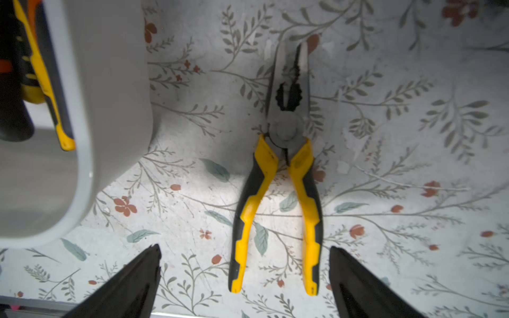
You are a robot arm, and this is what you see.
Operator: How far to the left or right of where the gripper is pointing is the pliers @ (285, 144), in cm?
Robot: right by 2.2 centimeters
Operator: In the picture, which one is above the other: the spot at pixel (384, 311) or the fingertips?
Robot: the fingertips
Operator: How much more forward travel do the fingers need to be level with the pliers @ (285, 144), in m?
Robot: approx. 0.038 meters
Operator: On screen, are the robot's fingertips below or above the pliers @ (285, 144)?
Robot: below
